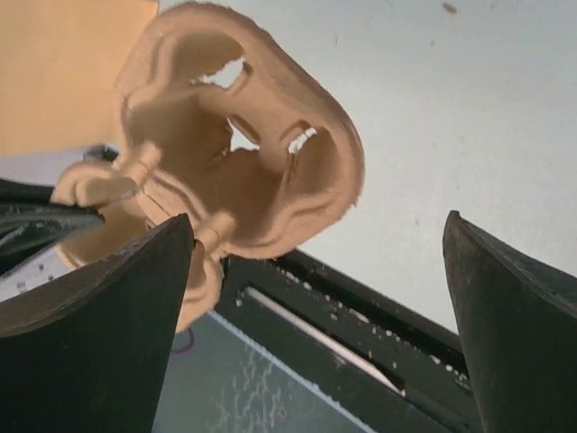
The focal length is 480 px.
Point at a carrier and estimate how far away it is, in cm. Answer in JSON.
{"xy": [236, 169], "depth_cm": 23.2}
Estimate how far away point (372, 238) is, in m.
0.48
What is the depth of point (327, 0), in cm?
47.5
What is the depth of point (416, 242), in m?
0.45
